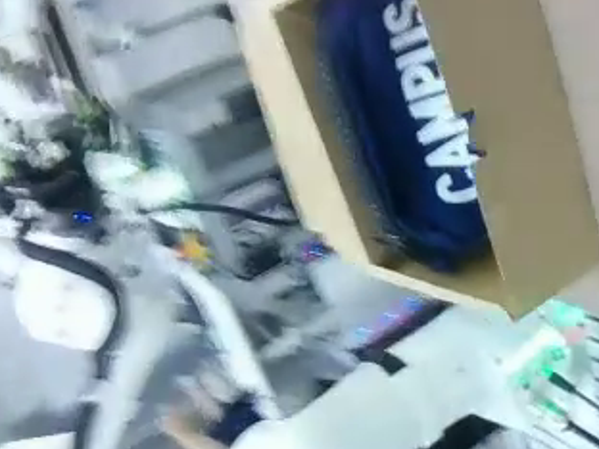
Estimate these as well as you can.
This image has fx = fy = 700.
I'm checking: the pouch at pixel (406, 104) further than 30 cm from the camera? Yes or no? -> Yes
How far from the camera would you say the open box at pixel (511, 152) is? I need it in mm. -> Roughly 386 mm.
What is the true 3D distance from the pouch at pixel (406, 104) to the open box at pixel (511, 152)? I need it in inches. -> About 4.1 in.
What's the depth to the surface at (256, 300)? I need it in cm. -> Approximately 240.3 cm.
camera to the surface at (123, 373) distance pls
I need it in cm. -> 74.9 cm.
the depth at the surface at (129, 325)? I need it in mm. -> Depth: 744 mm.
